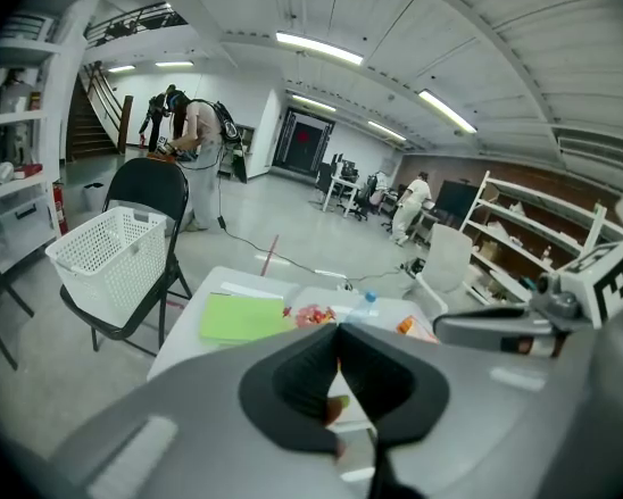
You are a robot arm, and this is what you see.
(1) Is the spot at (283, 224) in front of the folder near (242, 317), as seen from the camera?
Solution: Nope.
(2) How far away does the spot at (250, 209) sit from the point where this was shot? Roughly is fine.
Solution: 246 cm.
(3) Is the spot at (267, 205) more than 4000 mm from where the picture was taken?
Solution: Nope.
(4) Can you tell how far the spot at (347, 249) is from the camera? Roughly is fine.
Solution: 222 cm.
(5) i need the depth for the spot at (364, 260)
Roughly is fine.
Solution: 206 cm.
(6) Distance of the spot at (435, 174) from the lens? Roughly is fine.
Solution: 381 cm.
